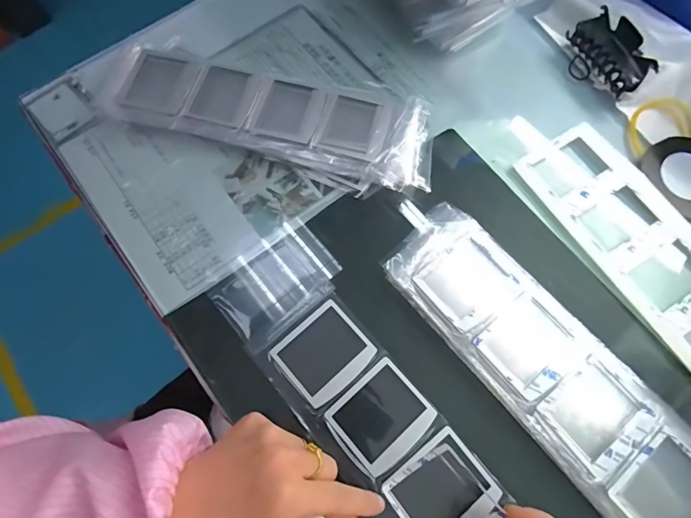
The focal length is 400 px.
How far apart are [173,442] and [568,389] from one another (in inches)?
10.99

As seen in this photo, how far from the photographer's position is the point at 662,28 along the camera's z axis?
0.399 m

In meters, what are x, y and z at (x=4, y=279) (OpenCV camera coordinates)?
(-1.255, 0.076, 1.460)

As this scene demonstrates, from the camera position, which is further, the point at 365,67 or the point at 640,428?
the point at 365,67

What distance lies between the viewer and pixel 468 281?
1.051 ft

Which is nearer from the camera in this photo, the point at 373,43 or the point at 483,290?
the point at 483,290

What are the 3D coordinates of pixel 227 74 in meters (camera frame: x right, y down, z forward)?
(-0.120, -0.187, 0.401)

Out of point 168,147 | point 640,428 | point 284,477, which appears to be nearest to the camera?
point 284,477

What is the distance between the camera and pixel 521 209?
362mm

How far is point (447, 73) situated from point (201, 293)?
0.339 m

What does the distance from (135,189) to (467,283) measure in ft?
1.018

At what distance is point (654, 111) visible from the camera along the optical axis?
38.9 centimetres

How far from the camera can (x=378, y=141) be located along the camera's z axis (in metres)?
0.368

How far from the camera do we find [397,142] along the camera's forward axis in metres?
0.369

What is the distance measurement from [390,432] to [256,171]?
0.260 metres

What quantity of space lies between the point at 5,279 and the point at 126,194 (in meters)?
1.520

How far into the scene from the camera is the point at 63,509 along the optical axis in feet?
0.797

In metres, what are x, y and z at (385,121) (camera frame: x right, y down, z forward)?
(0.037, -0.129, 0.372)

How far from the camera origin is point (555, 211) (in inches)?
14.15

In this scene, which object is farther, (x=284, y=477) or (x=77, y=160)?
(x=77, y=160)

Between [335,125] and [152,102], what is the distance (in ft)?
0.595

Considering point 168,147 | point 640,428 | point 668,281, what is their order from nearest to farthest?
point 640,428 < point 668,281 < point 168,147

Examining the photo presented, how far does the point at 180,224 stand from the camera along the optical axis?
1.180 feet
